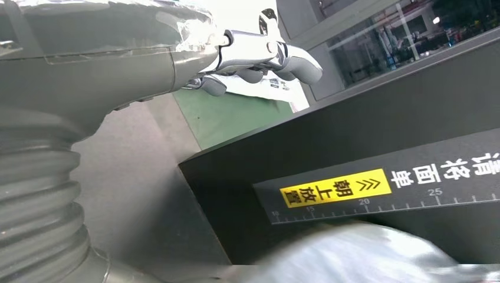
**Who's closer to the camera, the ruler label at (441, 173) or the yellow label at (365, 184)?**
the ruler label

**Tell me how long the yellow label at (365, 184) is, end to end. Answer in inches.**
roughly 3.2 inches

